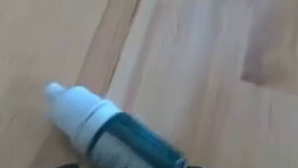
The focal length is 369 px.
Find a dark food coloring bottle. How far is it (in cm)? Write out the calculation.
Position in the image: (118, 149)
Endpoints: (88, 162), (128, 114)
Size in the image = sqrt((128 - 88)**2 + (162 - 114)**2) = 62 px
True size ~ 1.8 cm
Depth = focal length * true size / size in the image = 369 * 1.8 / 62 = 10.7 cm
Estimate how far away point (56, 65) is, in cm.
13.0
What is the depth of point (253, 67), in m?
0.129
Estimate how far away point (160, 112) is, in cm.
12.1
